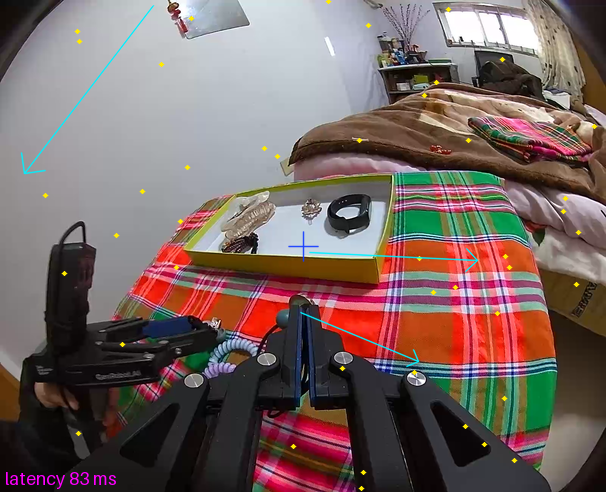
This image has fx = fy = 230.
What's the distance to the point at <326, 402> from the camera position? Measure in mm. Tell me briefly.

The point at <326, 402> lies at roughly 65mm from the camera.

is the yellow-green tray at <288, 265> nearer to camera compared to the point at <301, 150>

Yes.

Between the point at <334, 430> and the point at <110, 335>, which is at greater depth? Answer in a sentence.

When the point at <334, 430> and the point at <110, 335> are compared by camera distance, the farther is the point at <110, 335>.

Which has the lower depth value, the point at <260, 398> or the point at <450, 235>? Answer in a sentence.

Measured from the camera, the closer of the point at <260, 398> and the point at <450, 235> is the point at <260, 398>.

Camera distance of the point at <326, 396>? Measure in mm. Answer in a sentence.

Along the camera's viewing axis, the point at <326, 396> is 64mm out.

